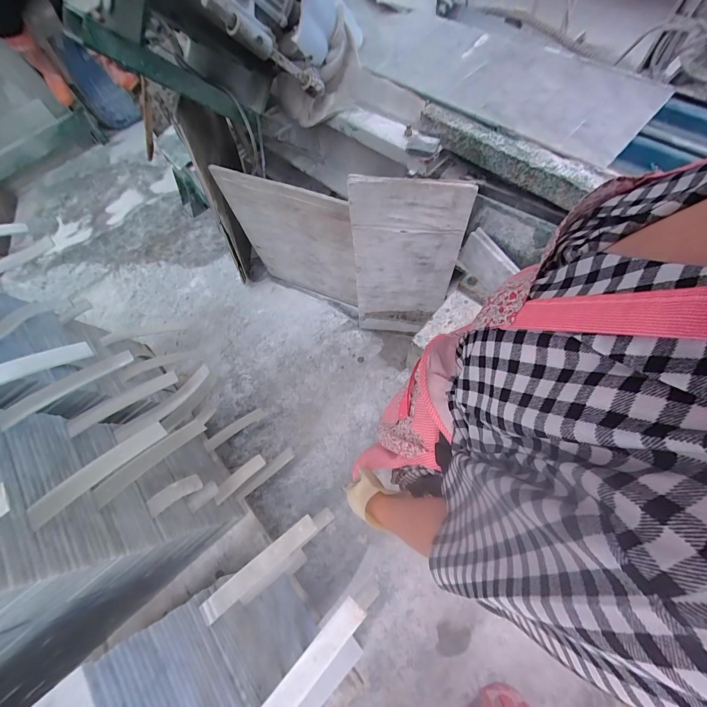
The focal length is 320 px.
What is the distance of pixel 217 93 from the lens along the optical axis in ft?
2.63

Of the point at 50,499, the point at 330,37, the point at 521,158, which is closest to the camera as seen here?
the point at 50,499

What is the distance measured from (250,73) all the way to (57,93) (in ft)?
5.52

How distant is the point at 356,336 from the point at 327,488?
0.63 metres

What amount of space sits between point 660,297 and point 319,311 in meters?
1.34

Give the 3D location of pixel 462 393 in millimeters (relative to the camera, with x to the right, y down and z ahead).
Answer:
(87, 32, 253)

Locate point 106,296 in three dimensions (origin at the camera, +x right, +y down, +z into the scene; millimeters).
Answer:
(-1207, -278, 1549)

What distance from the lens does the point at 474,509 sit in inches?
9.49

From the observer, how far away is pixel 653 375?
0.13 meters

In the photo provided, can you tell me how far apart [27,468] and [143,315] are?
3.817 ft

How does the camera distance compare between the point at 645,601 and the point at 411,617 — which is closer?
the point at 645,601

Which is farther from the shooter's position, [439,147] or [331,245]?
[331,245]

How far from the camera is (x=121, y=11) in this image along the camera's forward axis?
24.02 inches

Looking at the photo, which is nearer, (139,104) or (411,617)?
(411,617)

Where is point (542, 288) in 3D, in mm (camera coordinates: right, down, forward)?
(126, -43, 211)

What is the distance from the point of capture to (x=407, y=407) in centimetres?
43.2

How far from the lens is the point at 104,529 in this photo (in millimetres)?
537

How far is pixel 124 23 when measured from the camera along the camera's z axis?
0.64 m

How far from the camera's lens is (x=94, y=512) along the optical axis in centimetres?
54.0

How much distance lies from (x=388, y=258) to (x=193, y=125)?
2.846 ft

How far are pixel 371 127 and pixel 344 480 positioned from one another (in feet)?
3.70

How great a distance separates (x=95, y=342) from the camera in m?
0.90

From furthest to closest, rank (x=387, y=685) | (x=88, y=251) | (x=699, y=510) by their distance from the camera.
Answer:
(x=88, y=251) → (x=387, y=685) → (x=699, y=510)
